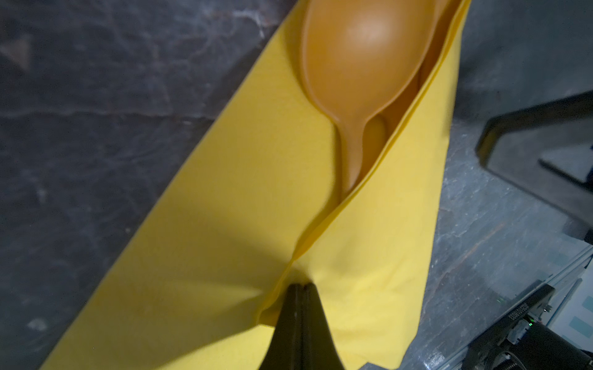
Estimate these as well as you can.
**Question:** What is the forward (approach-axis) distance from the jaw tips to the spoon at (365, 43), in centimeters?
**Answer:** 1.0cm.

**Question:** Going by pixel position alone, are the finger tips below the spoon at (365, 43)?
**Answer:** Yes.

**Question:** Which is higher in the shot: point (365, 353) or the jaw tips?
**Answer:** The jaw tips.

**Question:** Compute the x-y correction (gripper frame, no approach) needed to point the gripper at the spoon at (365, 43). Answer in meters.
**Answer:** Right 0.020m / up 0.094m.

